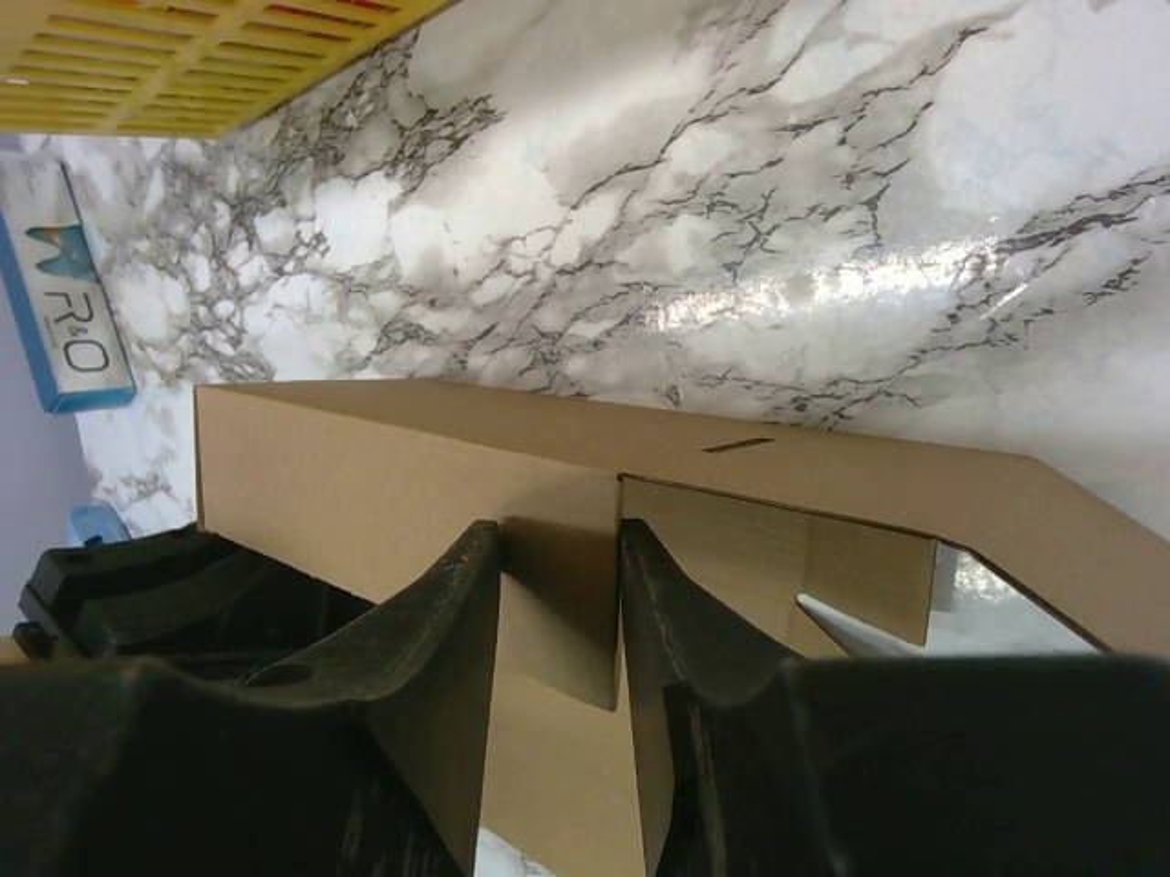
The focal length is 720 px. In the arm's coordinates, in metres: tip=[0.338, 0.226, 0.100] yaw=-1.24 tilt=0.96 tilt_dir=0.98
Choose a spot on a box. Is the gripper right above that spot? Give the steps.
Box: pixel (351, 483)
Spot straight below the gripper: (560, 537)
Offset right in the image ≈ -0.058 m
Offset up in the image ≈ 0.005 m
Image right, in the arm's axes = (cos(yaw), sin(yaw)) = (cos(-1.24), sin(-1.24)) = (0.325, -0.946)
Image up, in the arm's axes = (-sin(yaw), cos(yaw)) = (0.946, 0.325)
Move = offset right * image right + offset up * image up = -0.058 * (0.325, -0.946) + 0.005 * (0.946, 0.325) = (-0.014, 0.056) m
Target = tip + move = (0.338, 0.226) + (-0.014, 0.056) = (0.324, 0.282) m
Distance to move = sqrt((-0.014)^2 + 0.056^2) = 0.058 m
Lined up (within 0.02 m)? 0.058 >= 0.02, so no
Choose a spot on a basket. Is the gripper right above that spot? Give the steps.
Basket: pixel (152, 68)
Spot straight below the gripper: (560, 537)
Offset right in the image ≈ -0.201 m
Offset up in the image ≈ 0.139 m
Image right, in the arm's axes = (cos(yaw), sin(yaw)) = (cos(-1.24), sin(-1.24)) = (0.325, -0.946)
Image up, in the arm's axes = (-sin(yaw), cos(yaw)) = (0.946, 0.325)
Move = offset right * image right + offset up * image up = -0.201 * (0.325, -0.946) + 0.139 * (0.946, 0.325) = (0.066, 0.235) m
Target = tip + move = (0.338, 0.226) + (0.066, 0.235) = (0.404, 0.461) m
Distance to move = sqrt(0.066^2 + 0.235^2) = 0.244 m
Lined up (within 0.02 m)? 0.244 >= 0.02, so no
